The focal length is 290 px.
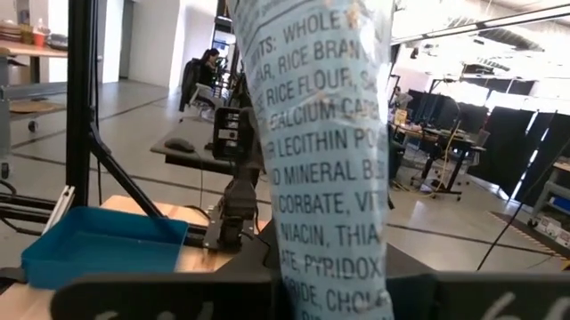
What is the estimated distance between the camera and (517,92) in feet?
14.96

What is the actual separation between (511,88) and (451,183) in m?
1.86

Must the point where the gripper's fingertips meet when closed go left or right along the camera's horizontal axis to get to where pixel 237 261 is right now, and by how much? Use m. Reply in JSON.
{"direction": "left", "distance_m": 0.021}

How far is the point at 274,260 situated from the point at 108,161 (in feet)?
2.20

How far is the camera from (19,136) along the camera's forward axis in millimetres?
2903

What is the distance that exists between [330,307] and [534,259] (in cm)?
415.2

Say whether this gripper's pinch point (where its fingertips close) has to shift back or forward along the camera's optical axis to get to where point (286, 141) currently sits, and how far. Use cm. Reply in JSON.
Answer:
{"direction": "back", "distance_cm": 5.0}

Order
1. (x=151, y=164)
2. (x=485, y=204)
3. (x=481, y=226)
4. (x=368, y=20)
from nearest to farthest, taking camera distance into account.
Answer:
1. (x=368, y=20)
2. (x=151, y=164)
3. (x=481, y=226)
4. (x=485, y=204)

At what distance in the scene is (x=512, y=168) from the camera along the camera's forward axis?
4537 millimetres

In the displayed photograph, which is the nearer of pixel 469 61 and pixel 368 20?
pixel 368 20

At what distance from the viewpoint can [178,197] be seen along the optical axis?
2546 millimetres

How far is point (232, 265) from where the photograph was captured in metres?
0.06

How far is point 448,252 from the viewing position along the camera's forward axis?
2.80 m

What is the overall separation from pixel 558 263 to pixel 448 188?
1.54m

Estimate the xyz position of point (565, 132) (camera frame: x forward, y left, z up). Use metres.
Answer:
(3.975, -3.913, 0.406)

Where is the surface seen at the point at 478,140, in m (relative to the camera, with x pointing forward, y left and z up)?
(4.283, -2.925, 0.331)

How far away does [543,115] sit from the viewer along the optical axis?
4261 millimetres

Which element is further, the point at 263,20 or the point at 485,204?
the point at 485,204

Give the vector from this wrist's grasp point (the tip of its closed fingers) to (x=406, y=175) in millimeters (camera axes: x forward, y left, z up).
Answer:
(4567, -1993, -200)

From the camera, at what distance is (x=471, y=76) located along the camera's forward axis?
4597 millimetres

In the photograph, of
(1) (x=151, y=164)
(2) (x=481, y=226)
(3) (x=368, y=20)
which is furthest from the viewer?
(2) (x=481, y=226)

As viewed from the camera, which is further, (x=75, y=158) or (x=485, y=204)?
(x=485, y=204)

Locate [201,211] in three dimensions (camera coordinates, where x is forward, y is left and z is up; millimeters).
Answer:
(851, 240, -145)

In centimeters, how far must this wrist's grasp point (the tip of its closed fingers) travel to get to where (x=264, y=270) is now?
5.2

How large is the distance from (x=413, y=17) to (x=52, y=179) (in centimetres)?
490.4

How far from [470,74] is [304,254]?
5631 millimetres

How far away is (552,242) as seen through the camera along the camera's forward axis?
11.774 feet
